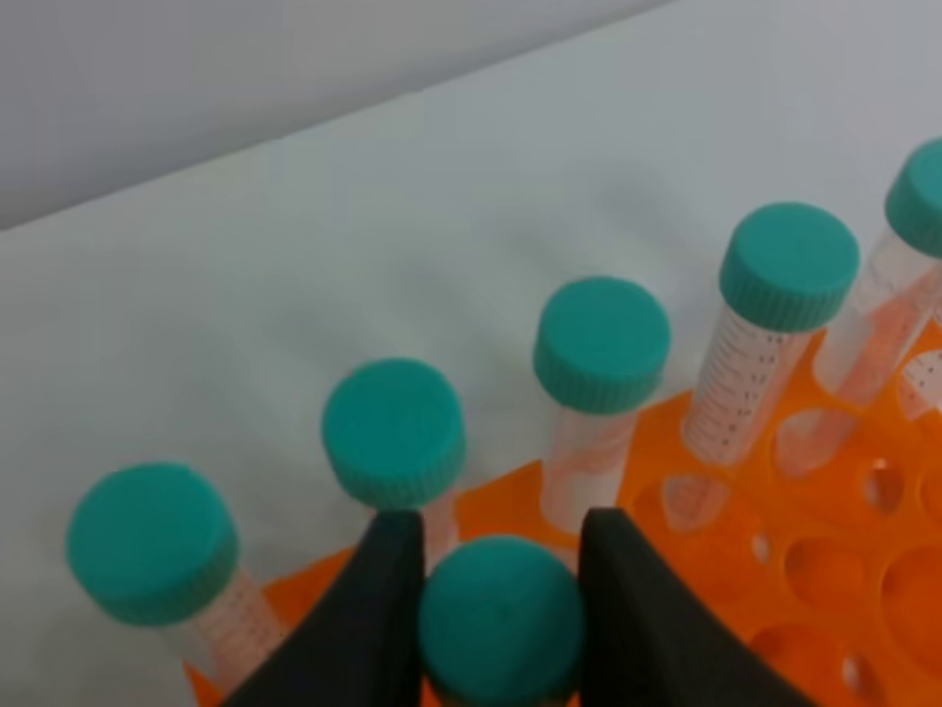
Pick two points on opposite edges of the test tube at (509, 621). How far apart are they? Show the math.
Physical size ≈ 1.9 cm
Edges: (418, 621), (585, 621)
Apparent size = 585 − 418 = 167 px
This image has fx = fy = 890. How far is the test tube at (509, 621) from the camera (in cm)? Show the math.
Depth = focal length × physical size / apparent size = 890 × 1.9 / 167 = 10.1 cm
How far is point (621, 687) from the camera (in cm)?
9.6
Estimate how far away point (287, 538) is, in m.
0.231
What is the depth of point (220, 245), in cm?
30.5
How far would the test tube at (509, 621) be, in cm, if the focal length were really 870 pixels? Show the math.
Depth = focal length × physical size / apparent size = 870 × 1.9 / 167 = 9.9 cm
